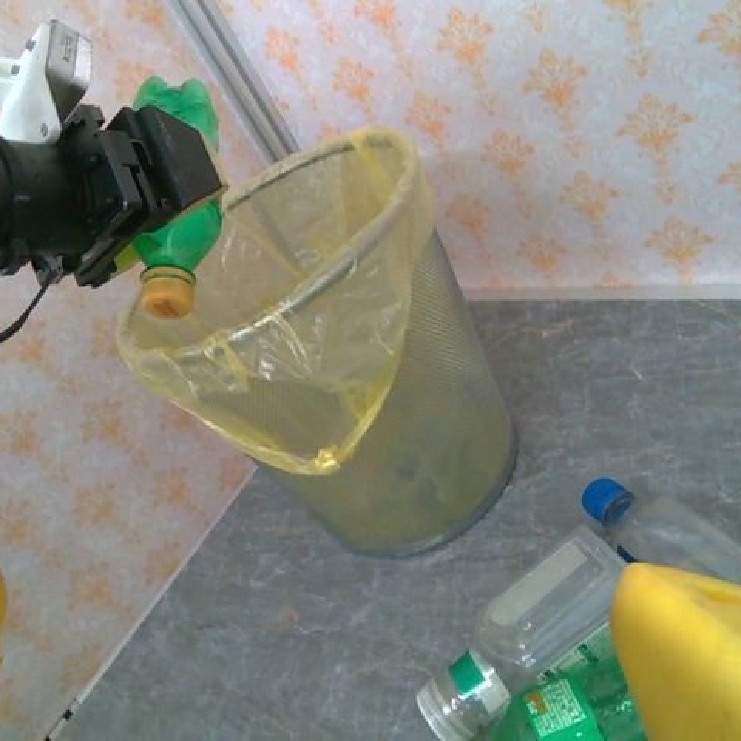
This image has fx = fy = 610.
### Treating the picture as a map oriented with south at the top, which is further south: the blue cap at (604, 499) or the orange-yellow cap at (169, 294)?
The orange-yellow cap.

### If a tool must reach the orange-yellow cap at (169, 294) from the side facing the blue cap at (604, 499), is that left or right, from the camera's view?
Right.

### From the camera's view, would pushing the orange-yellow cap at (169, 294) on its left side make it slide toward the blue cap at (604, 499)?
Yes.

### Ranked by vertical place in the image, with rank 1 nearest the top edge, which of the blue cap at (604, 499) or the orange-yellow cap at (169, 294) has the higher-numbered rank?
The blue cap.

